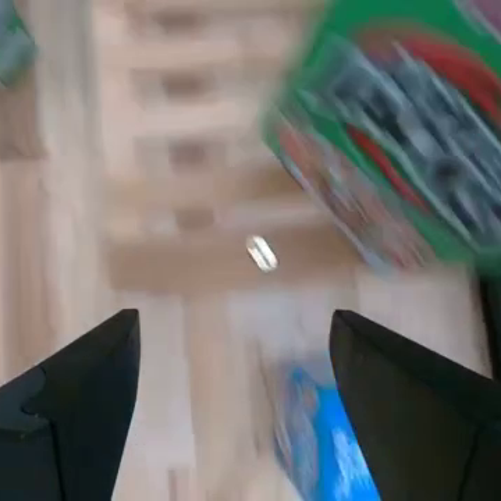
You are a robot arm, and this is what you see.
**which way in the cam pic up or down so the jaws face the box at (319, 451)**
Looks like down.

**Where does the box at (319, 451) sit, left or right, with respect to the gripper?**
The box at (319, 451)? right.

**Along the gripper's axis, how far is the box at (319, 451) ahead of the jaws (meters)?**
The box at (319, 451): 0.079 meters.

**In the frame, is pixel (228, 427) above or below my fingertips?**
Pixel (228, 427) appears below the fingertips in the frame.

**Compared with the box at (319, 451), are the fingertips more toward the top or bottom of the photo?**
The fingertips are nearer the top of the photo than the box at (319, 451).

